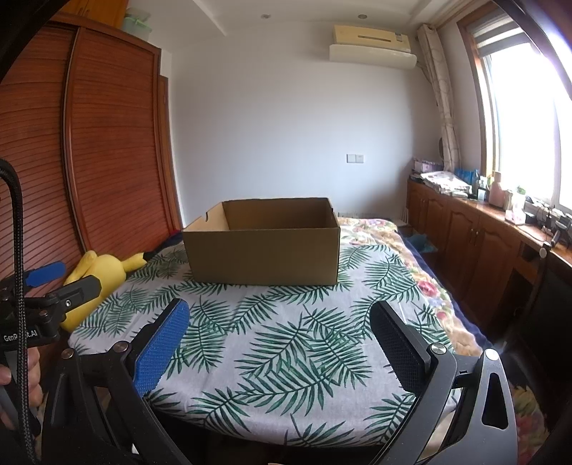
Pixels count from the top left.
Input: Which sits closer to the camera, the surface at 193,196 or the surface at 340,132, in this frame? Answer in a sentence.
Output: Depth-wise, of the surface at 193,196 and the surface at 340,132, the nearer is the surface at 340,132.
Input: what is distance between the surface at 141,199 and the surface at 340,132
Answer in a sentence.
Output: The distance separating the surface at 141,199 and the surface at 340,132 is roughly 1.81 m.
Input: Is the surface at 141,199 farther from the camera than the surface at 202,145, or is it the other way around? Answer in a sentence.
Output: Between the surface at 202,145 and the surface at 141,199, the one that lies farther from the camera is the surface at 202,145.
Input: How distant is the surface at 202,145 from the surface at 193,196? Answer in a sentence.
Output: The distance from the surface at 193,196 to the surface at 202,145 is 0.59 m.
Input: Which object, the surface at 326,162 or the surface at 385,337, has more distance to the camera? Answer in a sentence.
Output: For the surface at 326,162 versus the surface at 385,337, the deeper object is the surface at 326,162.
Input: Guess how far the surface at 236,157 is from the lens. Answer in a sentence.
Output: From the lens, the surface at 236,157 is about 2.14 m away.
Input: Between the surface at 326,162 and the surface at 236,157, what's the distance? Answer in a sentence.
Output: The distance from the surface at 326,162 to the surface at 236,157 is 0.91 m.
